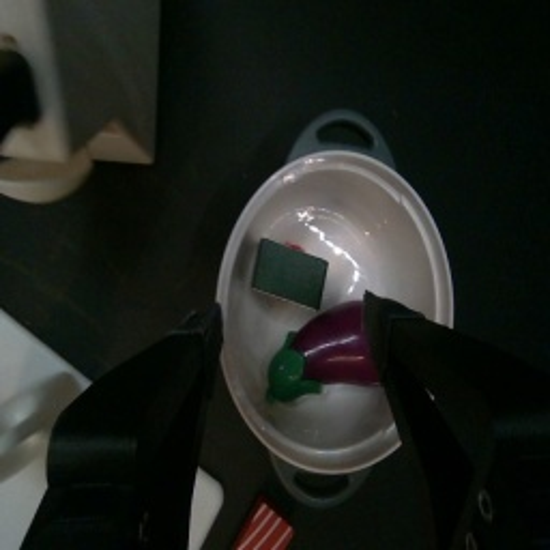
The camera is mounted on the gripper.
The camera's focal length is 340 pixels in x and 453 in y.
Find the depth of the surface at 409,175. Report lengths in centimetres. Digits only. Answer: 31.3
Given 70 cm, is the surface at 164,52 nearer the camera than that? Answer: Yes
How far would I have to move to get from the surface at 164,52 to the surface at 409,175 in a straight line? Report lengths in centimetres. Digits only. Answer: 23.5
